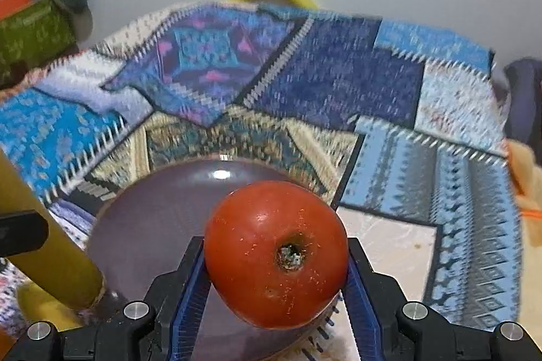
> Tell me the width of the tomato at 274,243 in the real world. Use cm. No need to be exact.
5
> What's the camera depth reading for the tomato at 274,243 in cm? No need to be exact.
9
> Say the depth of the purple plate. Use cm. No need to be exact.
26
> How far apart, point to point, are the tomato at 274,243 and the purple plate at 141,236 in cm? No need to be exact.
20
